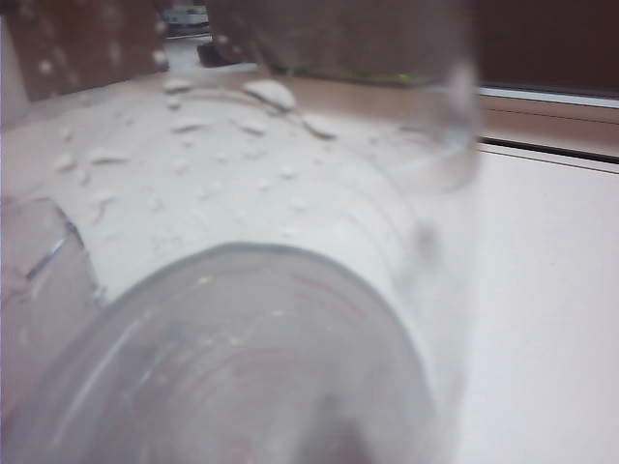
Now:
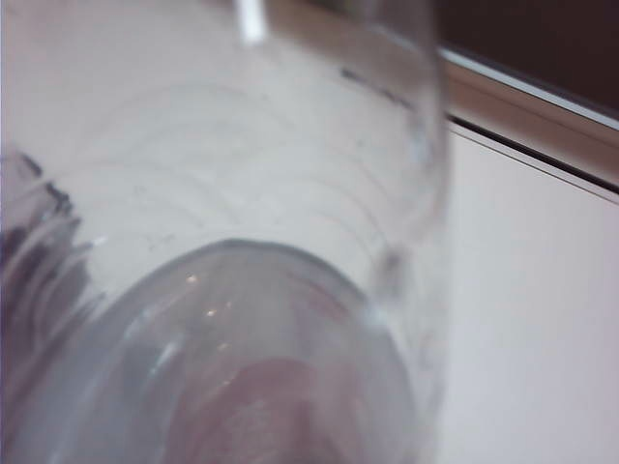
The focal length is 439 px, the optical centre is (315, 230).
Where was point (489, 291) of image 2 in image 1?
[583, 307]
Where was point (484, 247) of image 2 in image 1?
[572, 262]
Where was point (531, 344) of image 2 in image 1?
out of view
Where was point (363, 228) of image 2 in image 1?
[424, 260]
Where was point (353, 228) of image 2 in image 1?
[413, 261]
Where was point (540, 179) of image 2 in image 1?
out of view
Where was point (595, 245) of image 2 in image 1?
out of view
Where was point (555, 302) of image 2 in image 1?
out of view
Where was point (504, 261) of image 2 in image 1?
[600, 274]
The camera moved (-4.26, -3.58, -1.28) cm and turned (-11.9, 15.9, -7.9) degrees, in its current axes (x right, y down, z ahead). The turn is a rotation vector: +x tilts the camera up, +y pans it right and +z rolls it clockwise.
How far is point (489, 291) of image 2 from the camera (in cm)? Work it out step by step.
In image 1: (583, 307)
Lens distortion: small
With the camera's turn undone = (583, 307) rotated by (11.9, -15.9, 7.9) degrees = (428, 235)
Parallax in x = 428 - 489 = -61 px
Pixels from centre = 428 - 315 = 113 px
Depth = (focal length * move right - pixels from centre * move ahead) / parallax = (439 * (-4.26) - 113 * (-1.28)) / (-61) = (-1870.14 - (-144.64)) / (-61) = -1725.5 / (-61) = 28.3 cm
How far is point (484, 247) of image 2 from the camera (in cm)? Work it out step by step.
In image 1: (572, 262)
Lens distortion: small
With the camera's turn undone = (572, 262) rotated by (11.9, -15.9, 7.9) degrees = (428, 195)
Parallax in x = 428 - 484 = -56 px
Pixels from centre = 428 - 315 = 113 px
Depth = (focal length * move right - pixels from centre * move ahead) / parallax = (439 * (-4.26) - 113 * (-1.28)) / (-56) = (-1870.14 - (-144.64)) / (-56) = -1725.5 / (-56) = 30.8 cm
